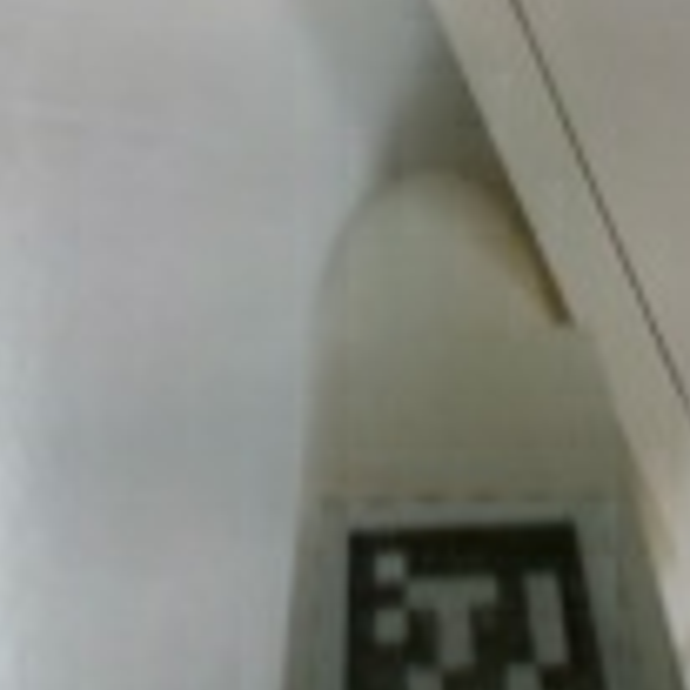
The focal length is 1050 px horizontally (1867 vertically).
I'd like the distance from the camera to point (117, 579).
14.9 cm.

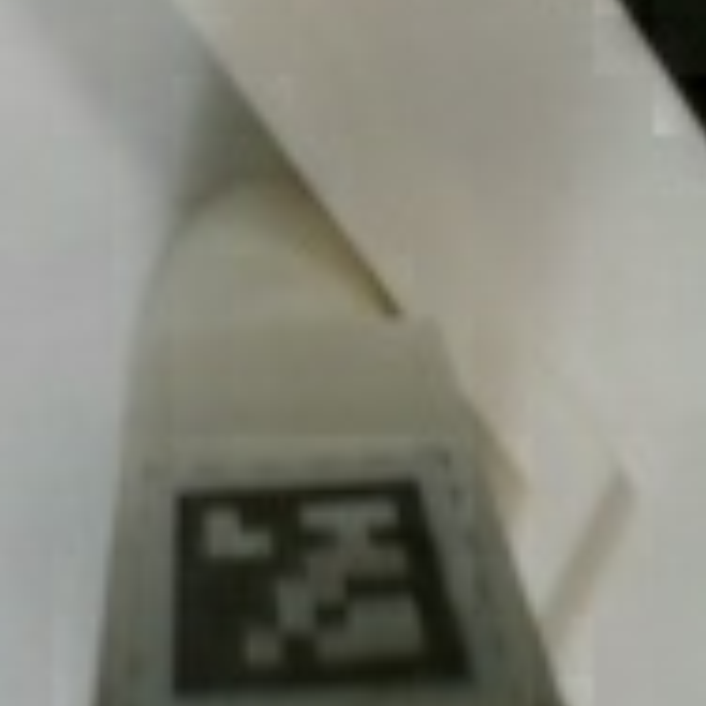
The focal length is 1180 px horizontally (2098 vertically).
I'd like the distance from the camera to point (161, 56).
13.9 cm.

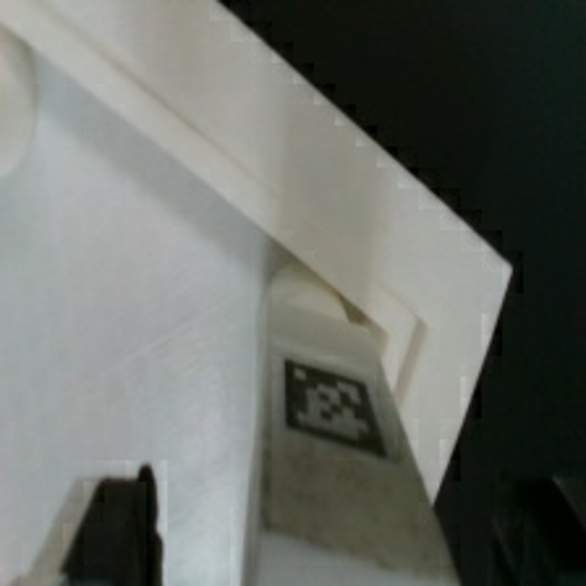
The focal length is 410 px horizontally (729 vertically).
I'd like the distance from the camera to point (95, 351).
14.8 cm.

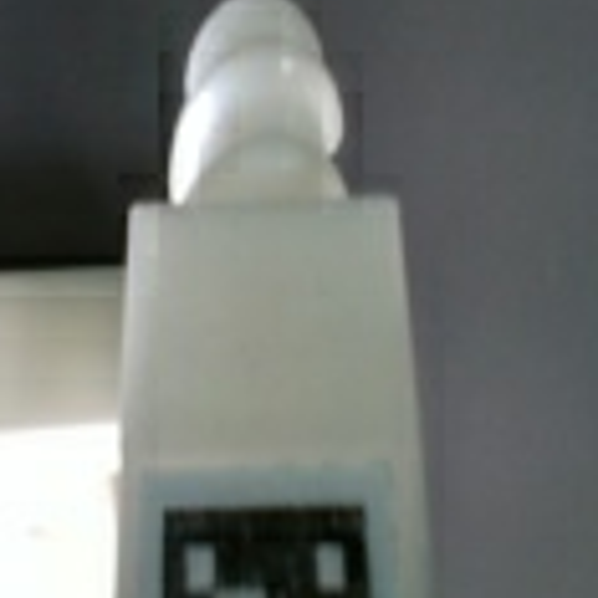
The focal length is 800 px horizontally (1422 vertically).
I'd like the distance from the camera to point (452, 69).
18.0 cm.

